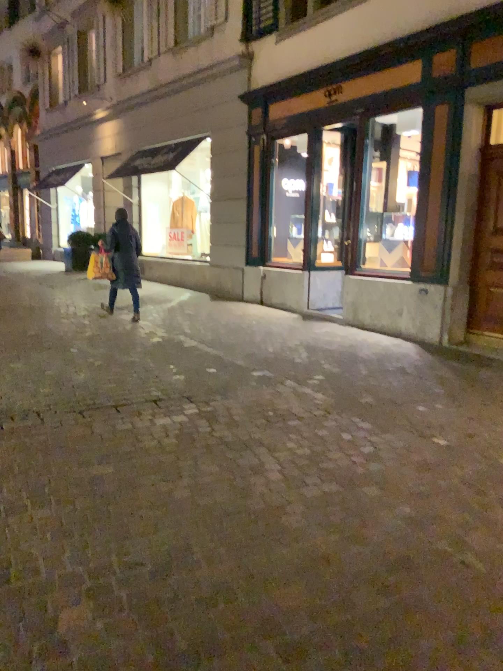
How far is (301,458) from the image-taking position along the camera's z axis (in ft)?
10.5

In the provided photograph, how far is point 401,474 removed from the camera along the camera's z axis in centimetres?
304

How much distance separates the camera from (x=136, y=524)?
2.41 meters

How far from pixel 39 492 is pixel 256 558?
1.16 meters

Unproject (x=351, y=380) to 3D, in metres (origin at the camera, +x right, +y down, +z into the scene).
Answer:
(0.89, 0.46, 4.89)

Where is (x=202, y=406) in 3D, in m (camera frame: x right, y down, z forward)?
(-0.35, 0.56, 3.98)

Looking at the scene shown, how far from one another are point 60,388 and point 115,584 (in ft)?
8.39

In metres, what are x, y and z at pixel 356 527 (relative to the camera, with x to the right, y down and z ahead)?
(0.47, 0.88, 2.47)

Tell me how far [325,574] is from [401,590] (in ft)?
0.92

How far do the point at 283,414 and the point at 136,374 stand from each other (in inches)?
56.5

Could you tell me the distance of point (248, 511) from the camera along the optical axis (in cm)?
256

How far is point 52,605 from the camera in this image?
74.3 inches

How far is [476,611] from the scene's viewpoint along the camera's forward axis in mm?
1959

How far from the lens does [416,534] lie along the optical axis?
244cm

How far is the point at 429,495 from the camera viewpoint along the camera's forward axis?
2816 mm

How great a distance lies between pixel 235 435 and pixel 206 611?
1616 millimetres

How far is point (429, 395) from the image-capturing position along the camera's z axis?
4.51m

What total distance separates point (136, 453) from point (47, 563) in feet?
3.47
